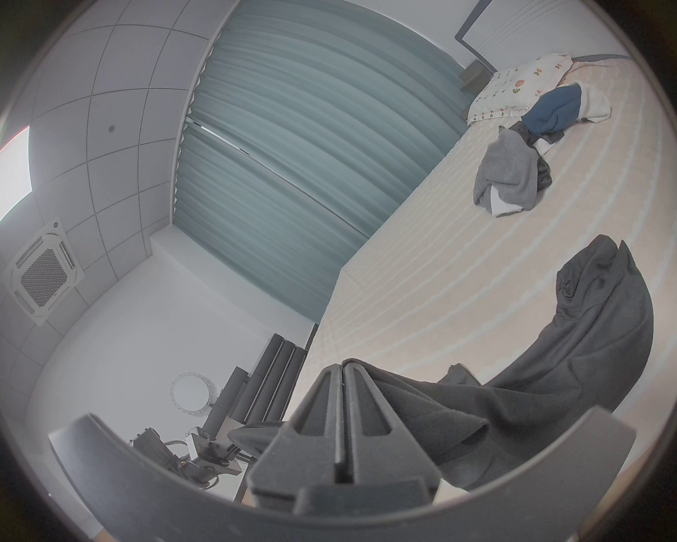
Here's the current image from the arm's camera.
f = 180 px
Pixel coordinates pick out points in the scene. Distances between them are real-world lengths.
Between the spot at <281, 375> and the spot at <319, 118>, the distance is 2.74 m.
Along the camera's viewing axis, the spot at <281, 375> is 2.04 m out.
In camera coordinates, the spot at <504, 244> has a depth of 0.31 m.
